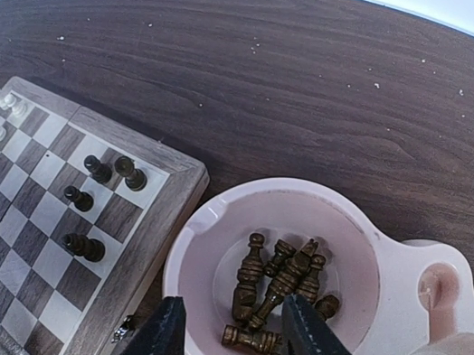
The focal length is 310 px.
Q1. Relative to the TCP, is the pink double bowl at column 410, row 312 off to the right?
[A] Yes
[B] No
A1. A

Q2. Along the line the hand is pointing, how far ahead of the fingertips does the dark pawn at column 100, row 171 lie?
[A] 13.3 centimetres
[B] 6.1 centimetres
[C] 9.0 centimetres
[D] 19.5 centimetres
A2. A

Q3. Relative to where the hand is now, is the dark pawn at column 100, row 171 left or right?
[A] right
[B] left
A3. B

Q4. Tool tip moves 6 centimetres along its heading. Still short of the pink double bowl afterwards?
[A] Yes
[B] No
A4. B

Q5. Should the hand be moved left or right to match up with the checkered board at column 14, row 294?
[A] left
[B] right
A5. A

Q6. how far till the fingertips are even with the checkered board
[A] 5.9 centimetres
[B] 10.1 centimetres
A6. A

